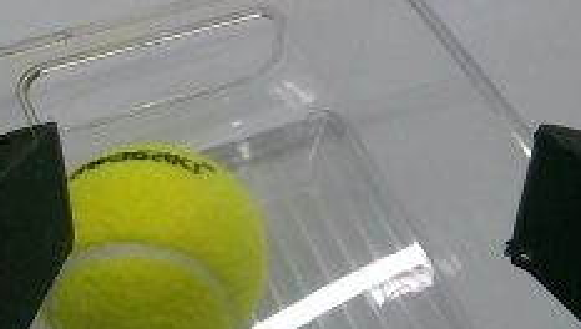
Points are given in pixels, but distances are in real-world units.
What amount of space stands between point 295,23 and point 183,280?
16.5 cm

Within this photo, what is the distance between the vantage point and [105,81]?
0.756ft

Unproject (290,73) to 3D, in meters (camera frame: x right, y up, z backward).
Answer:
(0.000, 0.040, -0.244)

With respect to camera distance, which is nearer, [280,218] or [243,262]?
[243,262]

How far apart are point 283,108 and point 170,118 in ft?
0.16

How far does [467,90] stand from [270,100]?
3.56 inches

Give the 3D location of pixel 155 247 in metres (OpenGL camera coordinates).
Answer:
(-0.032, -0.020, -0.126)

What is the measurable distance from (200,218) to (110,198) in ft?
0.07

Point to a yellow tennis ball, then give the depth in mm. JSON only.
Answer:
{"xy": [160, 257], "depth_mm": 126}

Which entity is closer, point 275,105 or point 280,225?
point 280,225

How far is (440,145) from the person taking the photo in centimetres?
23.3

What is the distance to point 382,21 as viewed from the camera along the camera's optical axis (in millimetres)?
270

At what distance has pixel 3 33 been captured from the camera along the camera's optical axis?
0.803 ft

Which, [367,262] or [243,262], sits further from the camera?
[367,262]

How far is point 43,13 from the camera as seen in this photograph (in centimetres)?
25.3

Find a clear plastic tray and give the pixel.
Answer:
(430, 61)

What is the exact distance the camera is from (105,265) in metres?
0.12

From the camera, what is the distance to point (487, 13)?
0.928ft

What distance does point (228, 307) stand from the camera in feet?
0.45
